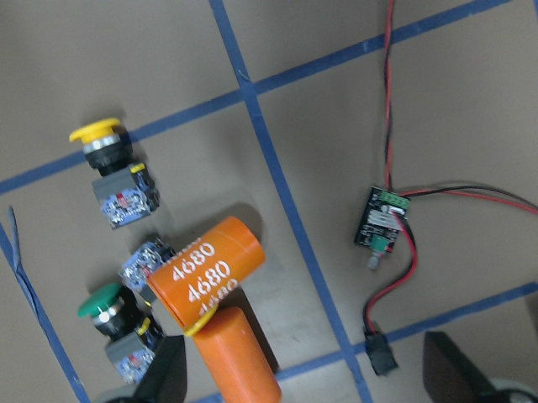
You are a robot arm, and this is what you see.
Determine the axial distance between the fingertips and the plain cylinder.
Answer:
Roughly 14.1 centimetres
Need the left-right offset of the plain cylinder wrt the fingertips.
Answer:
3.9 centimetres left
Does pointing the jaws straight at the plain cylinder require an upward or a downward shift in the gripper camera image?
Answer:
Down
